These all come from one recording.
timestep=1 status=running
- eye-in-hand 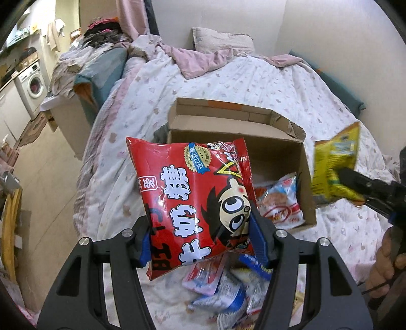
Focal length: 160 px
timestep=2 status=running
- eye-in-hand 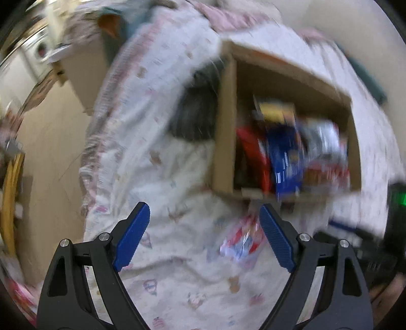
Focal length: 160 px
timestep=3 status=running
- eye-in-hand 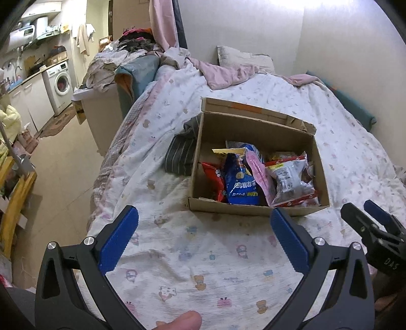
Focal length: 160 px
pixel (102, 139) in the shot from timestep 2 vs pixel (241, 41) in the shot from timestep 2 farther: Pixel (241, 41) in the shot from timestep 2
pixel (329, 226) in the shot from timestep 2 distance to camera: 19 cm
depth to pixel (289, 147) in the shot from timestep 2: 16 cm
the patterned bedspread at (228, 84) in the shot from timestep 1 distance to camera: 65 cm
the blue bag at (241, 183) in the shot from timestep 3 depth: 24 cm
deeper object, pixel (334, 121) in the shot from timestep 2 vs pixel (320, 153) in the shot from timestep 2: Pixel (334, 121) in the shot from timestep 2
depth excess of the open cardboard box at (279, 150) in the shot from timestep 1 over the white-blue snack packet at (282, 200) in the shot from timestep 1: 4 cm
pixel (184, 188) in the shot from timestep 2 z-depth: 23 cm
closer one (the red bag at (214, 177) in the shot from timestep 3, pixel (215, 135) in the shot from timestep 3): The red bag at (214, 177) in the shot from timestep 3
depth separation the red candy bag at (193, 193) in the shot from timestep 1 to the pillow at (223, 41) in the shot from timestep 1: 102 cm
